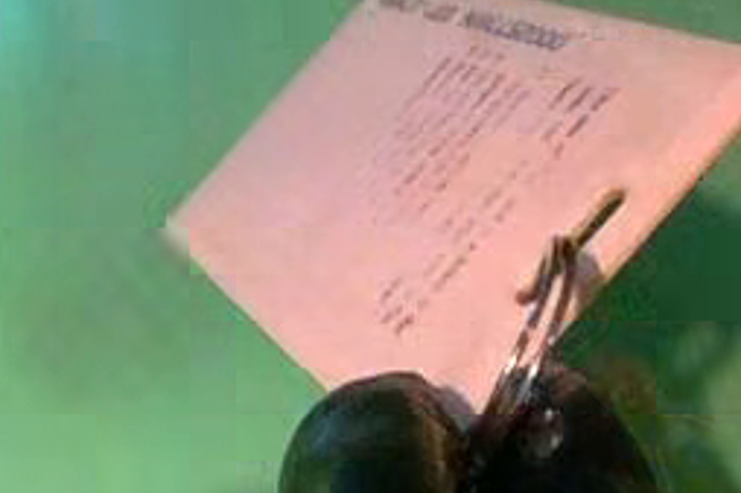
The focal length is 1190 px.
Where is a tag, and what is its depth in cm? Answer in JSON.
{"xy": [380, 220], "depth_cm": 13.5}
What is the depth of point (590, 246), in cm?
11.3
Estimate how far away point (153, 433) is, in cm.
17.0
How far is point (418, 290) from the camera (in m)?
0.12
